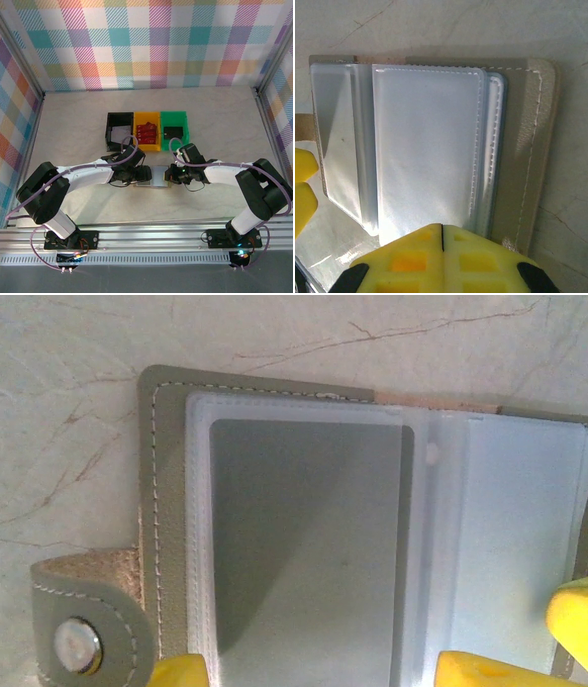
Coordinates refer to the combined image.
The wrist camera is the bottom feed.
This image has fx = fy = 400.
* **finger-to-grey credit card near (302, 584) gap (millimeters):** 22
